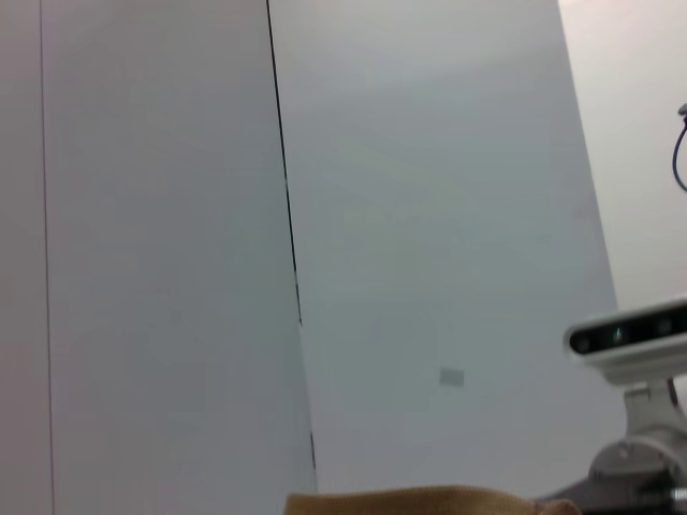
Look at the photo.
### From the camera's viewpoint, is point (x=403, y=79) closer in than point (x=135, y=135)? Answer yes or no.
No.

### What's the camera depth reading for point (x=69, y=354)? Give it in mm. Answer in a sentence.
The camera is separated from point (x=69, y=354) by 554 mm.

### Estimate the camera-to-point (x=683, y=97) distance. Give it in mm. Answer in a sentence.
Point (x=683, y=97) appears at a camera distance of 1437 mm.

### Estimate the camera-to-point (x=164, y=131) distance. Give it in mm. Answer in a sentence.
Point (x=164, y=131) is at a depth of 730 mm.

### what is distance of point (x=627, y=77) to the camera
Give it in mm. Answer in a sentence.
Point (x=627, y=77) sits 1488 mm from the camera.

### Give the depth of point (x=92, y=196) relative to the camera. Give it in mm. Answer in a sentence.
The range from the camera to point (x=92, y=196) is 613 mm.

